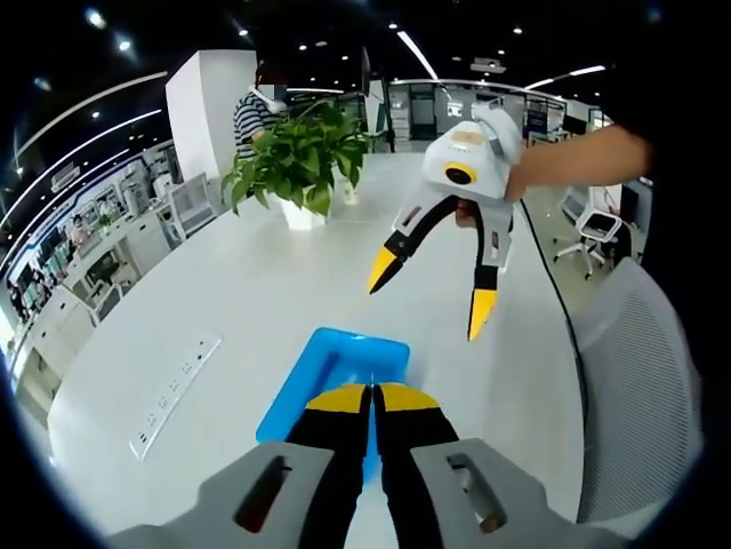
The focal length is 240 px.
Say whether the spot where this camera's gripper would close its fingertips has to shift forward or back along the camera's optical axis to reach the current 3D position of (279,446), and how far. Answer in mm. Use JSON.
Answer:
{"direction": "back", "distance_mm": 62}

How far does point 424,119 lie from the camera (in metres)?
4.95

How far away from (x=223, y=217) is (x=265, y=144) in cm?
55.3

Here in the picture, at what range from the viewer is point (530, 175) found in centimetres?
20.9

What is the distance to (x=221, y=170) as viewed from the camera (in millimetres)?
2317

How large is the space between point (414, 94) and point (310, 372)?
6.32m

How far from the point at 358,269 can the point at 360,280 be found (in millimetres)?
37

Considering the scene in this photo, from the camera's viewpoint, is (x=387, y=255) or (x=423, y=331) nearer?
(x=387, y=255)

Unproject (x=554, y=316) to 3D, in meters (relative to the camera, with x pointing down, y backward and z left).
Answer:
(0.070, -0.321, -0.314)

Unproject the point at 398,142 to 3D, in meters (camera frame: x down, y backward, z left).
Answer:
(-3.283, -5.306, -0.684)

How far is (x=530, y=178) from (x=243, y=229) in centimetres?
81.4

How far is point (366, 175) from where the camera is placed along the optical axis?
1.09m

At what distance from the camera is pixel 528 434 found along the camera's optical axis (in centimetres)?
19.2

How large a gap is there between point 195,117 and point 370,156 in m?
2.41

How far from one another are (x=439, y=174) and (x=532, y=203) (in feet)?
10.79

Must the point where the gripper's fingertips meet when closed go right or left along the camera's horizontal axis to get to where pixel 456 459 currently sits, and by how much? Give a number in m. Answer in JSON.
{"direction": "right", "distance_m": 0.020}

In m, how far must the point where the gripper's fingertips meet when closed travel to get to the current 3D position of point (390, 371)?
0.19

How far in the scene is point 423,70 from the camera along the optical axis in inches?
155.53

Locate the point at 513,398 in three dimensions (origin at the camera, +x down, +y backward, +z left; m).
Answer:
(0.154, -0.235, -0.179)

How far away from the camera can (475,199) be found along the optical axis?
0.20 metres

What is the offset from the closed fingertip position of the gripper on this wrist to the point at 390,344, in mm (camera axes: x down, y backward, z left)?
(22, -156, -19)

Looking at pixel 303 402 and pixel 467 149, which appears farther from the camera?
pixel 303 402

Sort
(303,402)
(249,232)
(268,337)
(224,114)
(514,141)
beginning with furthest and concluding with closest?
1. (224,114)
2. (249,232)
3. (268,337)
4. (303,402)
5. (514,141)

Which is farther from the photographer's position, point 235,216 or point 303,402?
point 235,216

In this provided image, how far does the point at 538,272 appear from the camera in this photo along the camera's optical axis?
1.355 ft

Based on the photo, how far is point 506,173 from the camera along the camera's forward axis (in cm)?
17.2

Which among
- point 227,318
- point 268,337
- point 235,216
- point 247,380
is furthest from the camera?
point 235,216
